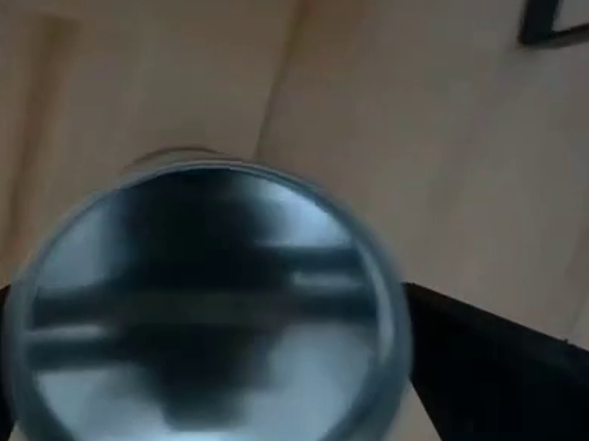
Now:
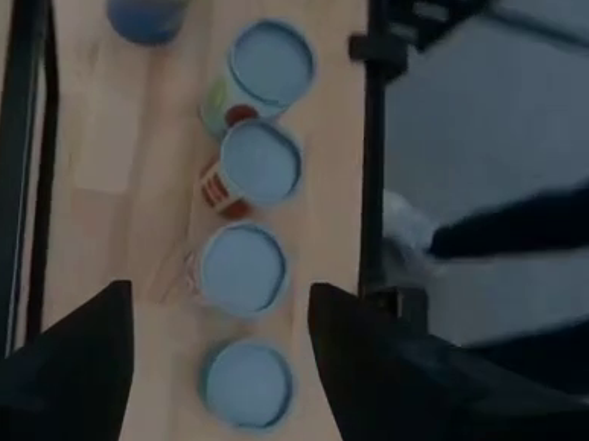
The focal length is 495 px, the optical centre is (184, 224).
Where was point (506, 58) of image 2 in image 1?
out of view
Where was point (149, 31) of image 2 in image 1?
out of view
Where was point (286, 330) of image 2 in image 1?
out of view
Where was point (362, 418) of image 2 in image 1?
on the gripper
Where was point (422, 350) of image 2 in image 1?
on the gripper
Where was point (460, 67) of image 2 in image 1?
out of view
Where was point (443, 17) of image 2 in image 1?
out of view
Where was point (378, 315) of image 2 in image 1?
on the gripper
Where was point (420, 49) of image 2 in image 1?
out of view
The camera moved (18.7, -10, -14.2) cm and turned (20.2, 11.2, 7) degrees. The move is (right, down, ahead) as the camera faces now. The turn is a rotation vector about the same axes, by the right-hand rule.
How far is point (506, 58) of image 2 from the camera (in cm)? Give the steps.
Match in image 1: out of view, so can't triangulate
Depth by eye ≈ 166.9 cm
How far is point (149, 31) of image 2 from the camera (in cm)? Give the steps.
Match in image 1: out of view, so can't triangulate
Depth by eye ≈ 39.2 cm
